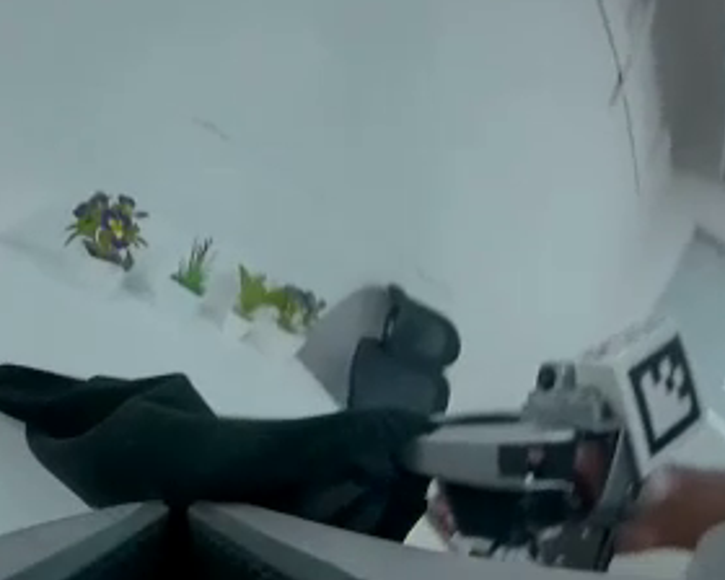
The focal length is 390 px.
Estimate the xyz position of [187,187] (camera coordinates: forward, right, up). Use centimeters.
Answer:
(61.1, -28.2, 18.1)

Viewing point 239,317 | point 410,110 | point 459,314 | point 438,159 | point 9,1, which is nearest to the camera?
point 9,1

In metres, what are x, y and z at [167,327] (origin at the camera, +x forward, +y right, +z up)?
(0.580, -0.310, -0.061)

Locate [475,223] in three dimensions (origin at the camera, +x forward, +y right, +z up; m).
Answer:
(1.229, 0.331, 0.189)

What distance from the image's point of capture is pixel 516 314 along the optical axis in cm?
176.4

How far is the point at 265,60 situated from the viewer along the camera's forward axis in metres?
0.609

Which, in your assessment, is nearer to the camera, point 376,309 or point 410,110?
point 410,110

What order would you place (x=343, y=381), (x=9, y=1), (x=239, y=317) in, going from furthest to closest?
1. (x=343, y=381)
2. (x=239, y=317)
3. (x=9, y=1)

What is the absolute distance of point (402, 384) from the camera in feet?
3.348

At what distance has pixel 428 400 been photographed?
1.146 m

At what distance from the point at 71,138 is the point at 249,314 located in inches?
17.85

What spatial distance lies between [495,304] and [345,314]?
0.762 meters

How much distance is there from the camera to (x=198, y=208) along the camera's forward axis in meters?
0.641

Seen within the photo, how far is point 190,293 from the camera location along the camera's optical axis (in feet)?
1.936

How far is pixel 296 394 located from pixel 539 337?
175.9cm

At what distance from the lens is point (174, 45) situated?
0.496 metres

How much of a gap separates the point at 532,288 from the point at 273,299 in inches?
52.19

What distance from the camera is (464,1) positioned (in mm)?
845

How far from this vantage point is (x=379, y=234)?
978 mm

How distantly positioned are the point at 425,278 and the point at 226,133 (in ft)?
2.421

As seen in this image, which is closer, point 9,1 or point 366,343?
point 9,1

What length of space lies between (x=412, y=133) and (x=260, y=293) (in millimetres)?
502
